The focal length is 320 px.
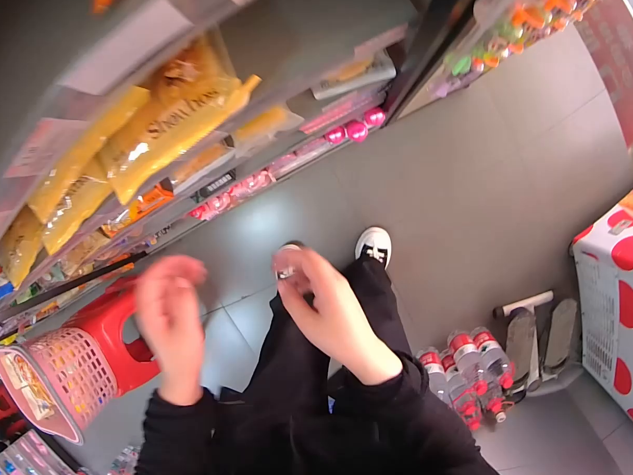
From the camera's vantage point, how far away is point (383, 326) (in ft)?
2.13

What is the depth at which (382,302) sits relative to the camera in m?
0.71

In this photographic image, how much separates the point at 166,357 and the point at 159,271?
0.08m

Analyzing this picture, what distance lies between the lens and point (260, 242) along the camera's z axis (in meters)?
1.24

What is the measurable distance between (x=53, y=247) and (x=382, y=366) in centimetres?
39.5

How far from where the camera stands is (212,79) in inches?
8.55

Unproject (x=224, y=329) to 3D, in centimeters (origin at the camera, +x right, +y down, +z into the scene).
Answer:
(-37.6, 38.9, 125.8)

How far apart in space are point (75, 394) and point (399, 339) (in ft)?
2.71

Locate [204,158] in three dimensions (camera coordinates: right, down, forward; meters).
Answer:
(-0.164, -0.114, 0.440)

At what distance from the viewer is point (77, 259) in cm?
49.3

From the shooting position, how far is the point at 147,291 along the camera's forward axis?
0.26m

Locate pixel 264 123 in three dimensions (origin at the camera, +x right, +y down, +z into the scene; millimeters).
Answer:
(-69, -154, 411)

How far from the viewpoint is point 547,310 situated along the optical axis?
1.03m

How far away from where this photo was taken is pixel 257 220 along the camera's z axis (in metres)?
1.25

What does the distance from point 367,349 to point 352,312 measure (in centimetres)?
3.8

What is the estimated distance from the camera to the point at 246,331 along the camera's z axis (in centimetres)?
124.8
